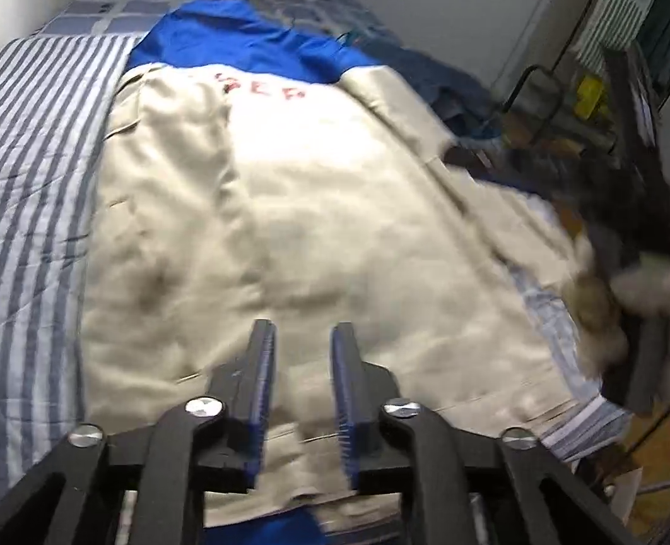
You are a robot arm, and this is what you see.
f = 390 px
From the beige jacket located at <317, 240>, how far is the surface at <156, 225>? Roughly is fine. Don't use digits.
fifteen centimetres
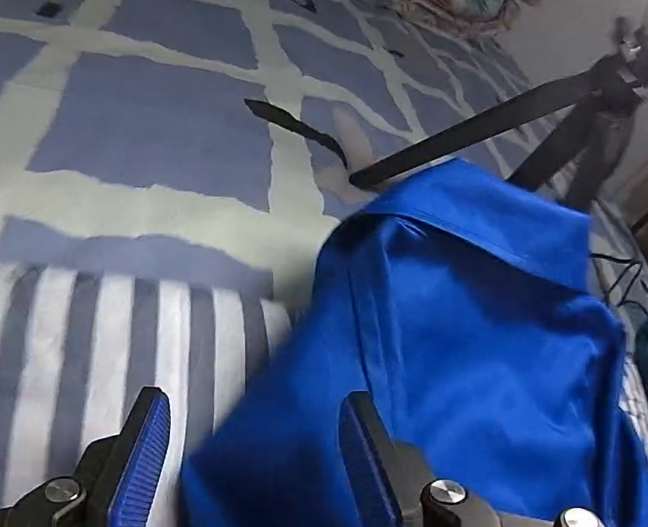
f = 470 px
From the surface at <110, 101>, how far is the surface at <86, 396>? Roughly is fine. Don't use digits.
sixteen centimetres
